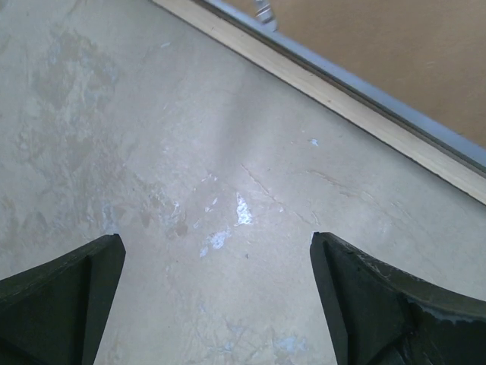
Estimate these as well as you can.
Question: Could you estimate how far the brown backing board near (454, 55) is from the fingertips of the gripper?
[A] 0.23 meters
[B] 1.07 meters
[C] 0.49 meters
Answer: [A] 0.23 meters

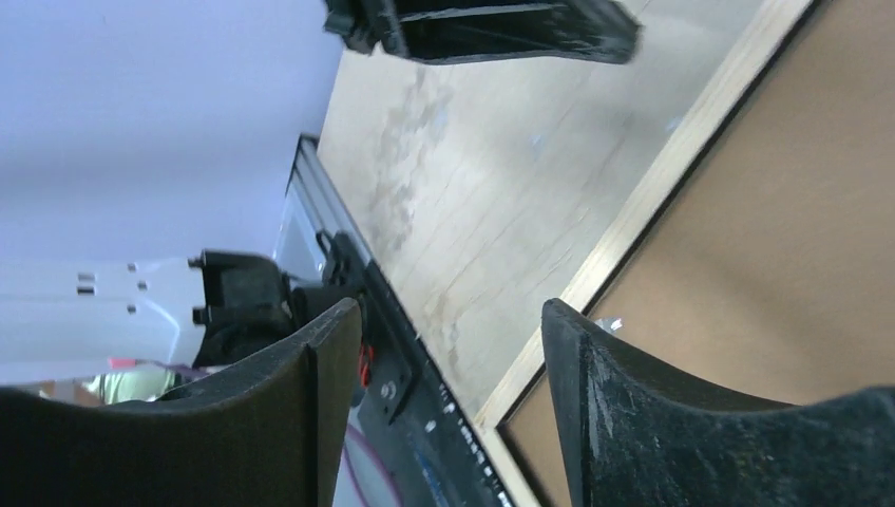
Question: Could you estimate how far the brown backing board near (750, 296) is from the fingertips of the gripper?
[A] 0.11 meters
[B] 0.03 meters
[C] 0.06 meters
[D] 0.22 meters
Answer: [A] 0.11 meters

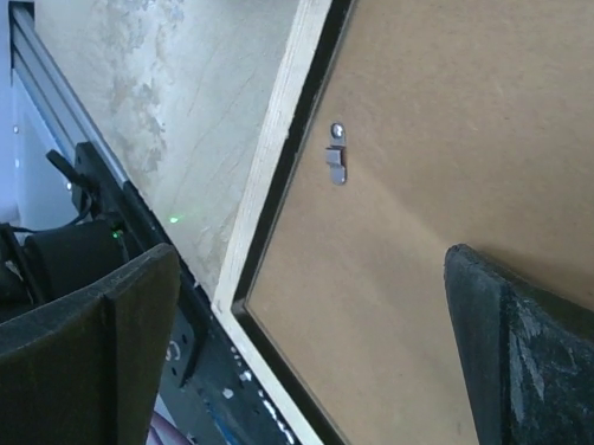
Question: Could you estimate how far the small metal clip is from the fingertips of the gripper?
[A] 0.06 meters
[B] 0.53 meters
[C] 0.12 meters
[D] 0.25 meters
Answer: [A] 0.06 meters

